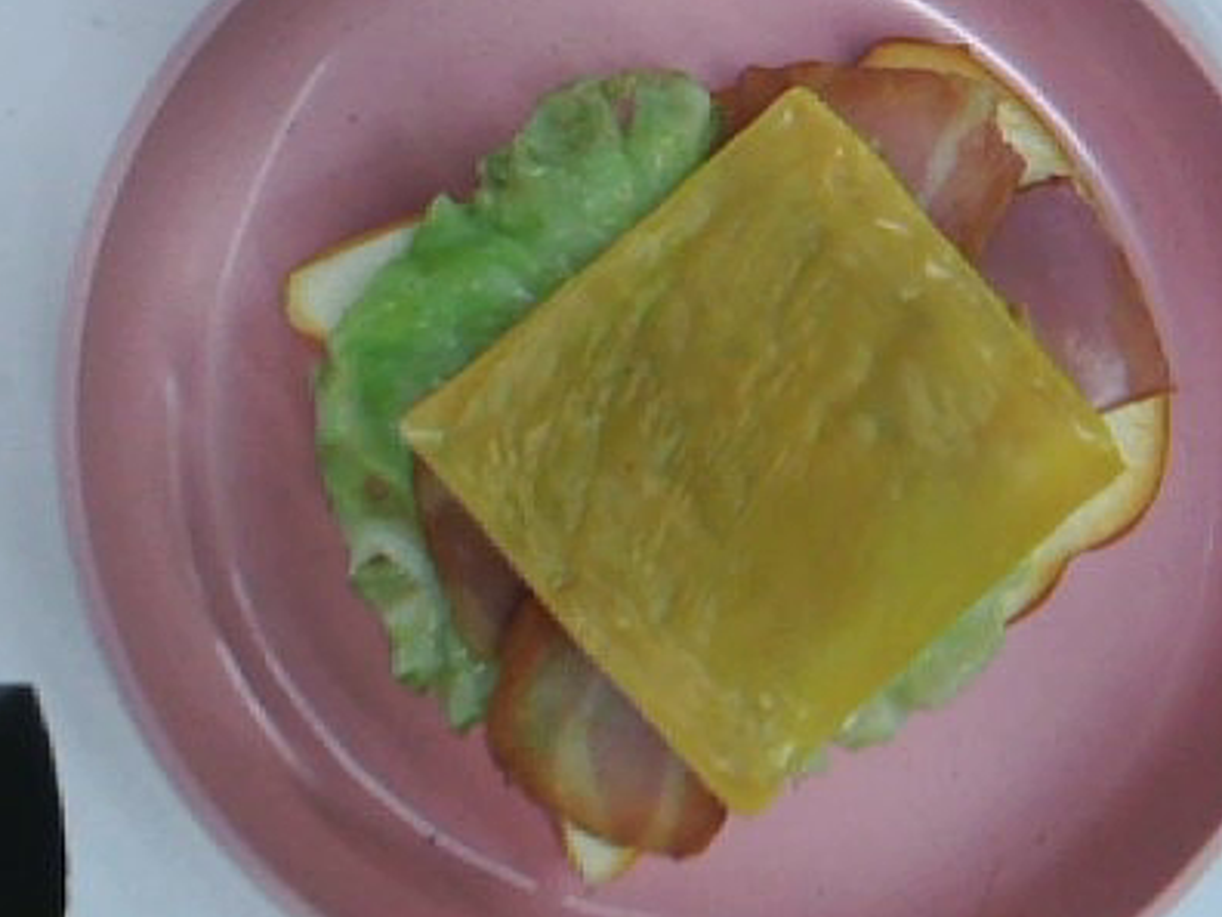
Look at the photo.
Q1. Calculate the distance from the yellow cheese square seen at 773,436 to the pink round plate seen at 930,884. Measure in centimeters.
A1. 8.9 cm

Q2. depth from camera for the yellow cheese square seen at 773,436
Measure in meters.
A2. 0.229 m

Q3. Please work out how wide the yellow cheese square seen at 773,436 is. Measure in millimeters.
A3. 82 mm

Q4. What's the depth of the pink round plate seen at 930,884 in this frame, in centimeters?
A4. 26.1 cm

